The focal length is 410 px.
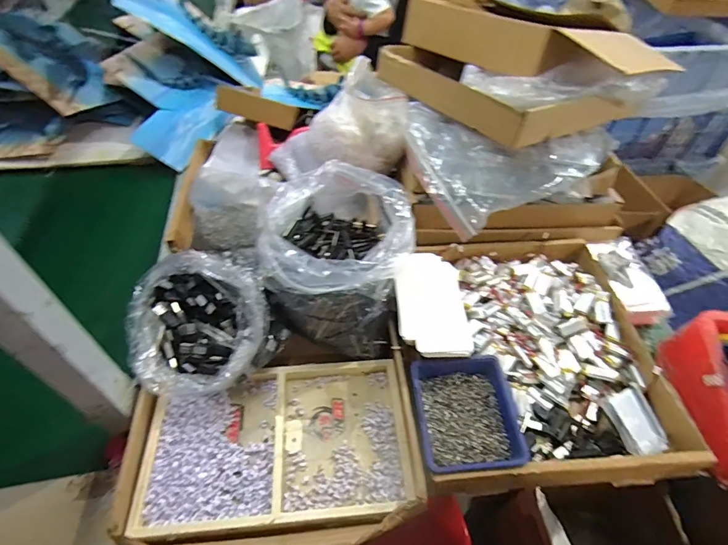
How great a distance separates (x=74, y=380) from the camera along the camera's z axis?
429 mm

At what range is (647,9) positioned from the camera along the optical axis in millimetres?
1658

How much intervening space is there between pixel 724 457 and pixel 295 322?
22.01 inches

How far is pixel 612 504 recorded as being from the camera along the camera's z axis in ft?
3.212

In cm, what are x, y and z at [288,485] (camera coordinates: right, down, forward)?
(-9.3, 26.2, 50.0)

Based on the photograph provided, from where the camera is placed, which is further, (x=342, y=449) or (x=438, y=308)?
(x=438, y=308)

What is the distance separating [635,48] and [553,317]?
0.458 m

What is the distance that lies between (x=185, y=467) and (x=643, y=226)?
1.453 m

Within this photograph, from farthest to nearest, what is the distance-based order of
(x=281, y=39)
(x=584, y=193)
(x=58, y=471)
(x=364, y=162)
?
(x=281, y=39) → (x=364, y=162) → (x=584, y=193) → (x=58, y=471)

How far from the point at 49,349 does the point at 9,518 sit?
26.9cm

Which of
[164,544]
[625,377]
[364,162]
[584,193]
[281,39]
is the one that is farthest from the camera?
[281,39]

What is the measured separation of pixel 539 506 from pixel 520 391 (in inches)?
16.18

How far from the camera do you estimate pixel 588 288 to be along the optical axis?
65.1 centimetres

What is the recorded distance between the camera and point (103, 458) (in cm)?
51.9

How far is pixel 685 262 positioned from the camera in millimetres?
1159

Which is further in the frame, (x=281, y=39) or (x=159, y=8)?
(x=281, y=39)

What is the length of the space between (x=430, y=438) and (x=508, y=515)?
745 mm

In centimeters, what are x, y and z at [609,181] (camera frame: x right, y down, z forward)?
(42.3, -15.6, 70.0)

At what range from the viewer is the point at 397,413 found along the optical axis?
1.779 feet

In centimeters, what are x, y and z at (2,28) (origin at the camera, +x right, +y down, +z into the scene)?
(-83.2, -56.3, 93.8)

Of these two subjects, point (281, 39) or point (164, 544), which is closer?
point (164, 544)

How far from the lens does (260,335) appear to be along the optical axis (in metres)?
0.556

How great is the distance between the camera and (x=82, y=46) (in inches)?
42.89
